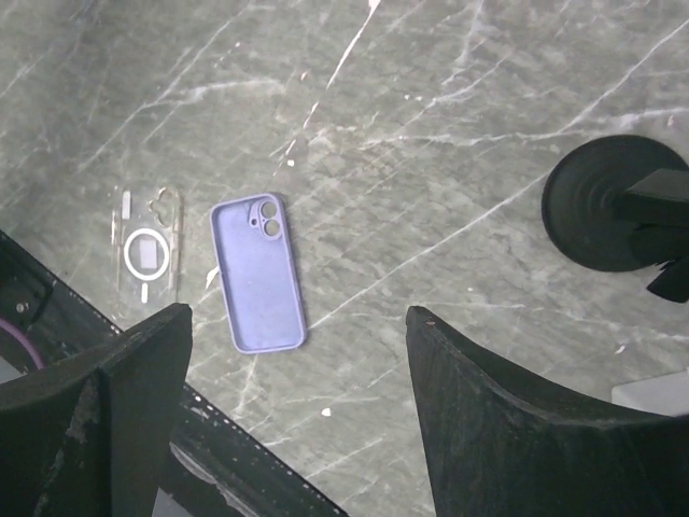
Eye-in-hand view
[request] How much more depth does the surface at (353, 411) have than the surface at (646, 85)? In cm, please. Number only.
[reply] 7.0
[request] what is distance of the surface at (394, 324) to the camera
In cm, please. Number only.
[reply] 43.8
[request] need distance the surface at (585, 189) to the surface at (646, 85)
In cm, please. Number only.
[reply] 9.4
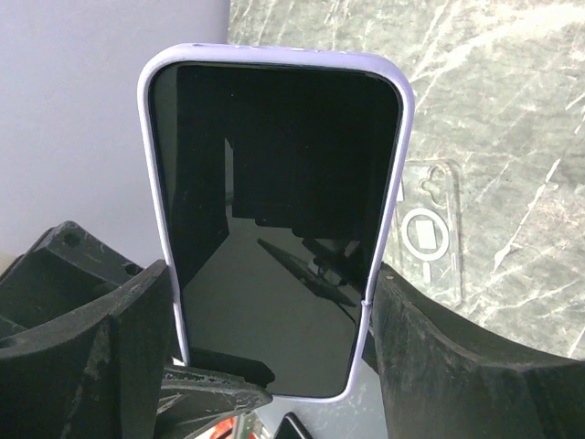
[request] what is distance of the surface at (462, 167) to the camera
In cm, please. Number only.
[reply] 36.7
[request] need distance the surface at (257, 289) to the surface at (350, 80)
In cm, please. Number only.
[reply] 7.8
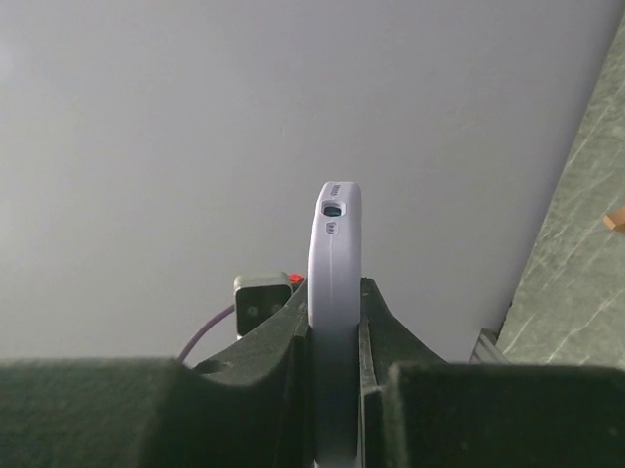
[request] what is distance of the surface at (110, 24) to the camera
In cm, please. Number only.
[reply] 62.3
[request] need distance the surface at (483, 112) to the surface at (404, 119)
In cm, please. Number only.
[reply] 13.3
